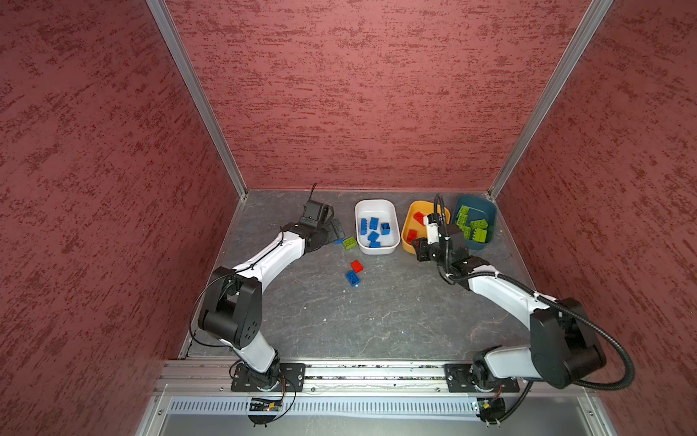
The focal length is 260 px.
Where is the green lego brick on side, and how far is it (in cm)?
(480, 235), 104.4 cm
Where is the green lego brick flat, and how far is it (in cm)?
(479, 223), 109.8 cm
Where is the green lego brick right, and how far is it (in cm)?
(464, 212), 113.6 cm
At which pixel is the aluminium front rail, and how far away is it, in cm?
(180, 377), 77.0 cm
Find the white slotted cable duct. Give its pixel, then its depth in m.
(435, 404), 0.720 m
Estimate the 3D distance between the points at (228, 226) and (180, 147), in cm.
41.9
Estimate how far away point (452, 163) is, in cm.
114.9
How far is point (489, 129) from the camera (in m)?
1.02
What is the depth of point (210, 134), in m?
1.00
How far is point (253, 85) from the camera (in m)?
0.89
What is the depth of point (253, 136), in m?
1.05
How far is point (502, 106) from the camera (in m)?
0.95
